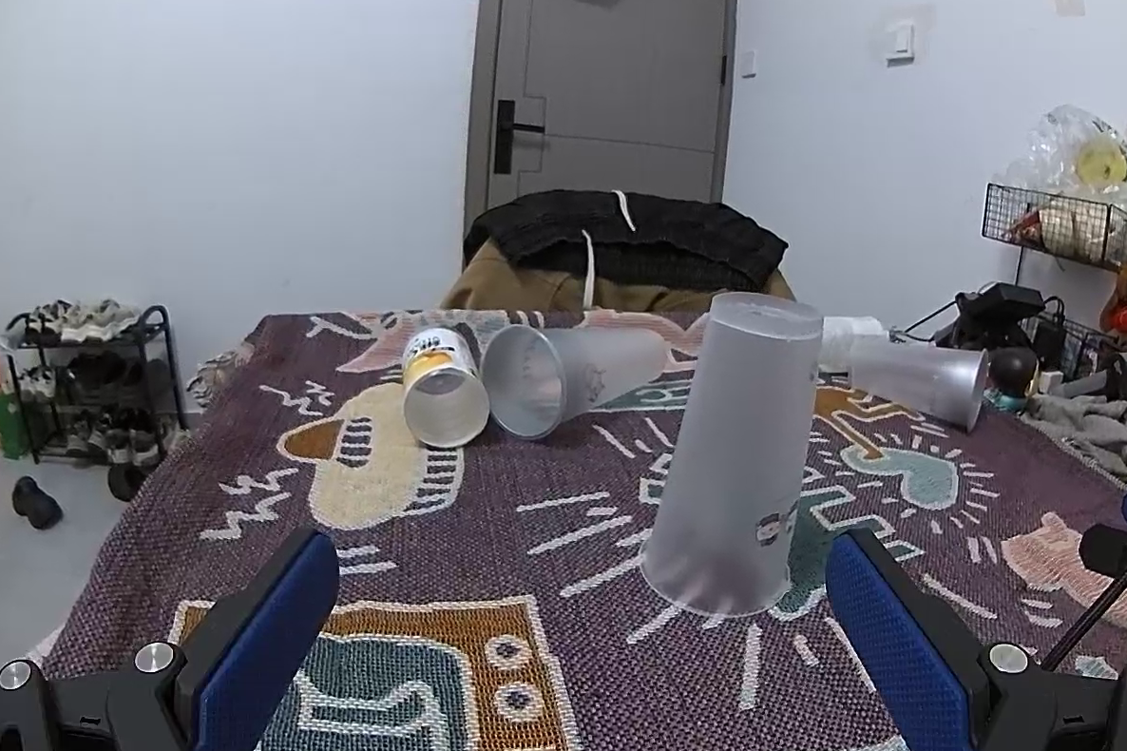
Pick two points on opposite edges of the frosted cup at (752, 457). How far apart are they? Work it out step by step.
True size ≈ 6.3 cm
Opposite edges: (675, 447), (804, 464)
Size in pixels = √((804 - 675)² + (464 - 447)²) = 130 px
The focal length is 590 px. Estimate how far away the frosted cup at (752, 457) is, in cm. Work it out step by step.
Depth = focal length × true size / size in pixels = 590 × 6.3 / 130 = 28.6 cm
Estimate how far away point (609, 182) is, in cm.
187.8
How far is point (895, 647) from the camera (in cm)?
7.8
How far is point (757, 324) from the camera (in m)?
0.251
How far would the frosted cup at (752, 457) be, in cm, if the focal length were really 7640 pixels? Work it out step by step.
Depth = focal length × true size / size in pixels = 7640 × 6.3 / 130 = 370.2 cm
